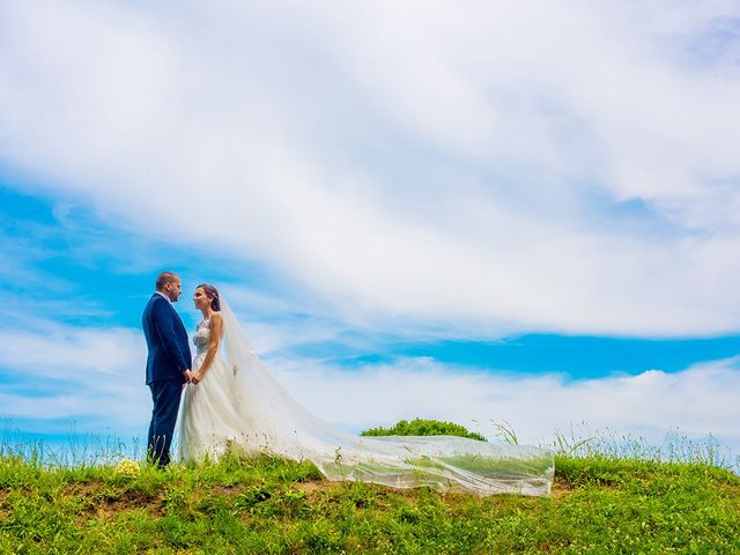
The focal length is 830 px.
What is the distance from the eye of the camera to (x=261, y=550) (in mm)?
10414

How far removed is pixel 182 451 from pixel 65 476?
2.20 meters

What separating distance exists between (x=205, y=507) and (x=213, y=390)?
3.36m

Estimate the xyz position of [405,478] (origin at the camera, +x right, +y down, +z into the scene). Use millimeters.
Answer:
(534, 3036, 12555)

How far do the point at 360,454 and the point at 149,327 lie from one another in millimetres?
4448

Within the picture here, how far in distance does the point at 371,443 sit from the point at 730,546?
5834 millimetres

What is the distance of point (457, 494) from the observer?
12258 mm

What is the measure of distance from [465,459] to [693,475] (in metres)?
4.10

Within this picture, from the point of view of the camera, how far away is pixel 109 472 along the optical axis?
42.0ft

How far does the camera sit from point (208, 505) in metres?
11.6

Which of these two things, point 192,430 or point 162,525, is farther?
point 192,430

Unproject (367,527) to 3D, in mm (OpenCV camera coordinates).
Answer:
(-38, 3263, 10812)

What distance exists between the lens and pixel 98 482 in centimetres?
1267

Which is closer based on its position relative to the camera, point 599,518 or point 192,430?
point 599,518

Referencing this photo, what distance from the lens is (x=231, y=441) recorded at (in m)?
14.3

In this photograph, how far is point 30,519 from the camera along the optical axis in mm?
11422

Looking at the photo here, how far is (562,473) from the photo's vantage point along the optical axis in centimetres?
1376

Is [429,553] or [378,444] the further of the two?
[378,444]

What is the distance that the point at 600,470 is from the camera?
1377 centimetres

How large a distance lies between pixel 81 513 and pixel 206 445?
2.90m

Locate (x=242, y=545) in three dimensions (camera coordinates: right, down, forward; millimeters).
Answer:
(-1623, 3401, 10539)
